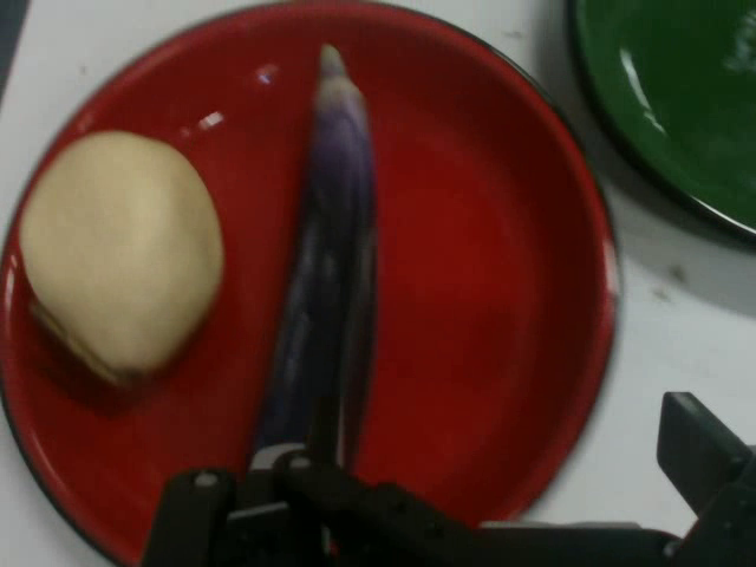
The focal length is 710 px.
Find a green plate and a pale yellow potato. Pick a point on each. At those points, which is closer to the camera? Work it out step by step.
Green plate: pixel (673, 106), depth ≈ 30.4 cm
Pale yellow potato: pixel (119, 248), depth ≈ 26.6 cm
Depths: 26.6 < 30.4
Closer to the camera: pale yellow potato
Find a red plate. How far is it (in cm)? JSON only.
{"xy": [484, 236], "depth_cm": 30.1}
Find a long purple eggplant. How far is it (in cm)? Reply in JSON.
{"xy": [332, 272], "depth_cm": 27.8}
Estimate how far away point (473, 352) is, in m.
0.288
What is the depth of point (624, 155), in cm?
28.8
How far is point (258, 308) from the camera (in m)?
0.307
